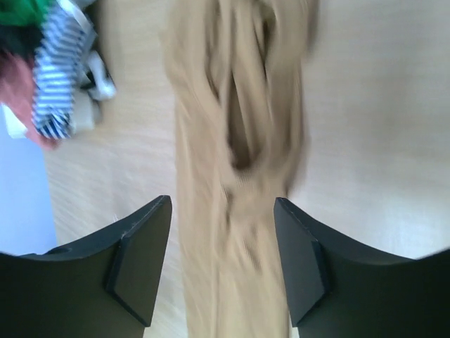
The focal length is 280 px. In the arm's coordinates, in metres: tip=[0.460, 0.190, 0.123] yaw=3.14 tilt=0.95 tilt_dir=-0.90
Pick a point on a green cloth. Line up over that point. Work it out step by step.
Green cloth: pixel (16, 12)
Spot straight below the gripper: (305, 174)
Offset right in the picture ≈ -0.331 m
Offset up in the picture ≈ 0.169 m
Picture right, in the arm's axes = (cos(yaw), sin(yaw)) = (cos(3.14), sin(3.14)) = (-1.000, 0.002)
Picture up, in the arm's axes = (-sin(yaw), cos(yaw)) = (-0.002, -1.000)
Move = offset right · picture right + offset up · picture up = -0.331 · (-1.000, 0.002) + 0.169 · (-0.002, -1.000) = (0.331, -0.170) m
New position = tip + move = (0.460, 0.190) + (0.331, -0.170) = (0.791, 0.020) m
Length of the move = √(0.331² + (-0.170)²) = 0.372 m
Lined up before the move (within 0.02 m)? 0.372 ≥ 0.02, so no
